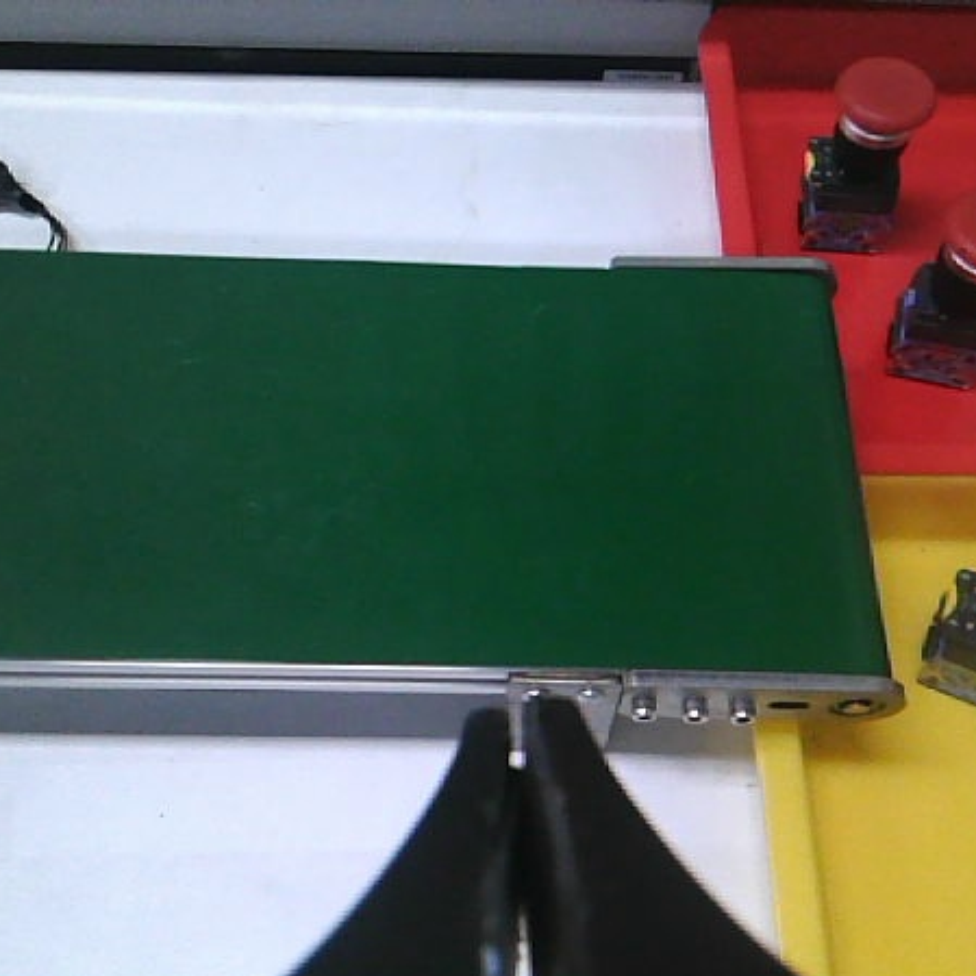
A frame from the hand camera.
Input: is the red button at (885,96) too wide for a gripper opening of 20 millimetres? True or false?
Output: true
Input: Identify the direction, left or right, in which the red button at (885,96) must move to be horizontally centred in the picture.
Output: left
